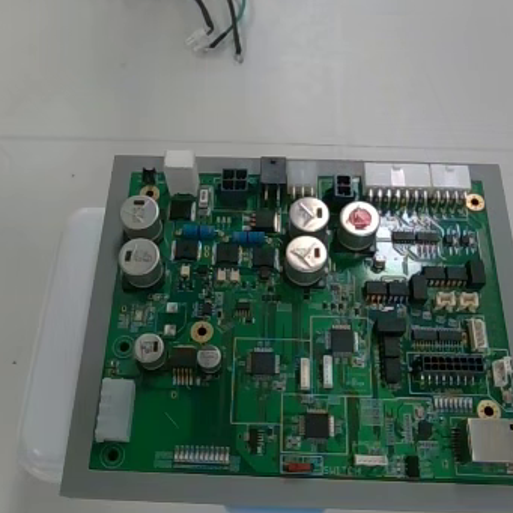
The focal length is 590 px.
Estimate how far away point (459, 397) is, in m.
0.241
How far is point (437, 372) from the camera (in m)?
0.245
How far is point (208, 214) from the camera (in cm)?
28.0
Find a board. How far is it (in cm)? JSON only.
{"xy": [409, 351], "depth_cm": 24.9}
